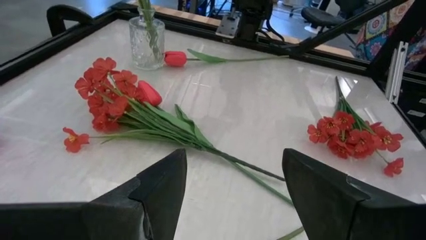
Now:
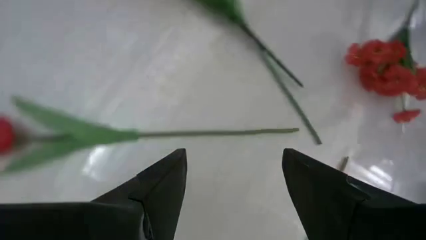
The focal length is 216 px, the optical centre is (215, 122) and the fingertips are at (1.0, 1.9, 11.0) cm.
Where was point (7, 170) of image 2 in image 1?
out of view
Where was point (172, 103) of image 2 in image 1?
out of view
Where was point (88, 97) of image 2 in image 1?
out of view
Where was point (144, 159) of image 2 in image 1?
out of view
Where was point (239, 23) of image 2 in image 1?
[205, 148]
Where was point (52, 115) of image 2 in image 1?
out of view
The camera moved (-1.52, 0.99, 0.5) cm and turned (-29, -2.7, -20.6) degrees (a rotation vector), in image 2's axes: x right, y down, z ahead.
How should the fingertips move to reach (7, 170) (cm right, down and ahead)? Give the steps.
Same point in image 1: out of view, so can't triangulate
Estimated depth ≈ 16.7 cm
Right of the camera = (x - centre x) × depth / focal length = (7 - 215) × 16.7 / 216 = -16.1 cm
Down from the camera = (y - centre y) × depth / focal length = (170 - 122) × 16.7 / 216 = 3.7 cm
From the fingertips = (right, down, depth) - fingertips = (-16.1, 3.7, 16.7) - (1.0, 1.9, 11.0) = (-17.1, 1.8, 5.7) cm
Is that point where the fingertips would close? no
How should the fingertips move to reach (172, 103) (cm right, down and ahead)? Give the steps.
Same point in image 1: out of view, so can't triangulate
Estimated depth ≈ 22.8 cm
Right of the camera = (x - centre x) × depth / focal length = (172 - 215) × 22.8 / 216 = -4.5 cm
Down from the camera = (y - centre y) × depth / focal length = (103 - 122) × 22.8 / 216 = -2.0 cm
From the fingertips = (right, down, depth) - fingertips = (-4.5, -2.0, 22.8) - (1.0, 1.9, 11.0) = (-5.5, -3.9, 11.8) cm
Is that point where the fingertips would close? no
